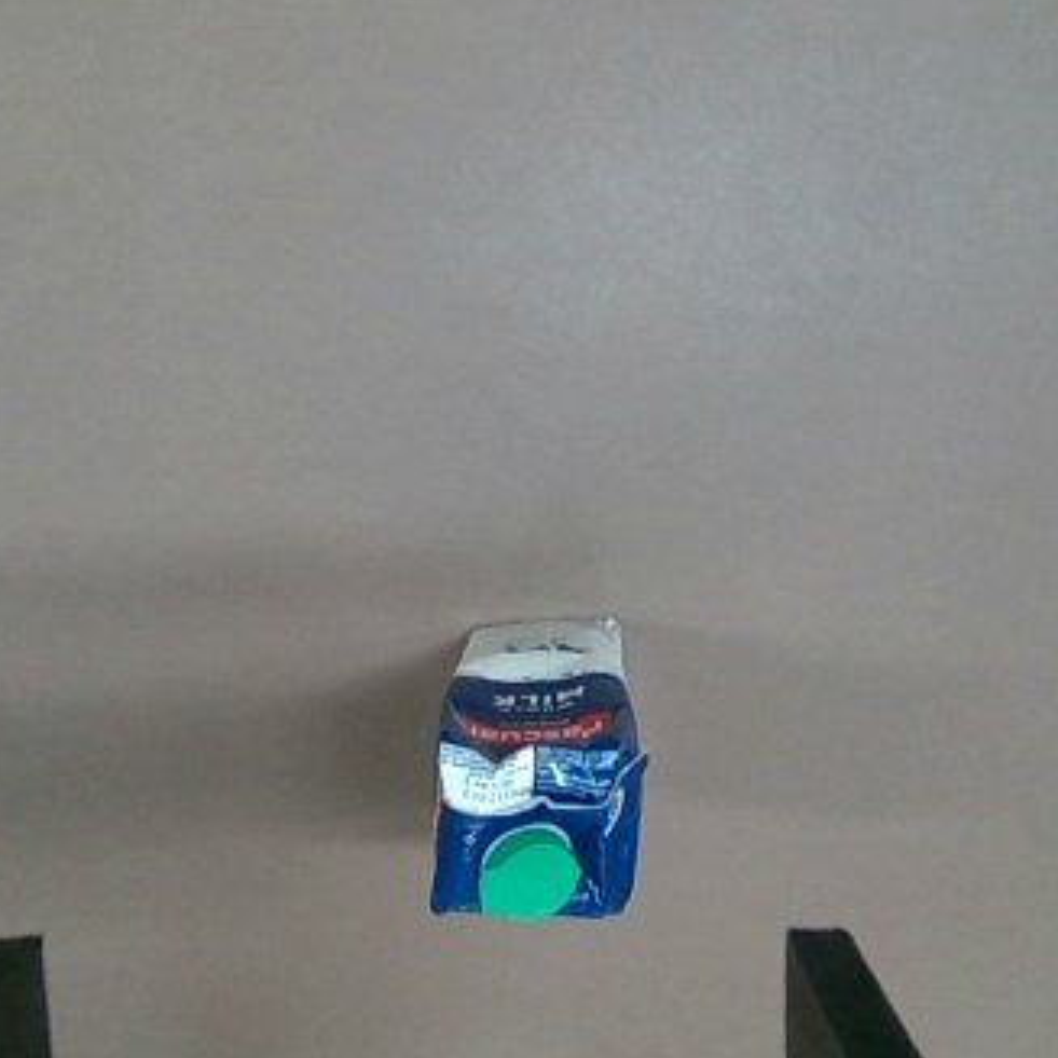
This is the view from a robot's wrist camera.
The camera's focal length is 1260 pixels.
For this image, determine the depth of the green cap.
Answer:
Around 41.7 cm
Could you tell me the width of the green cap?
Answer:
Around 3.3 cm
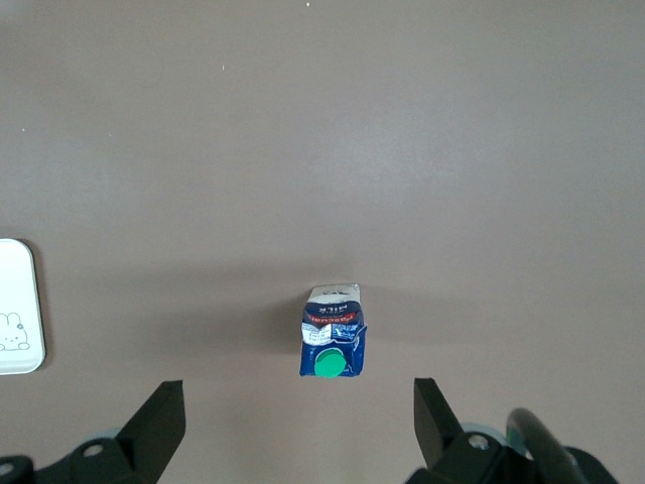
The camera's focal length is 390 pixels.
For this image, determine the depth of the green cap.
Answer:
Around 42.0 cm
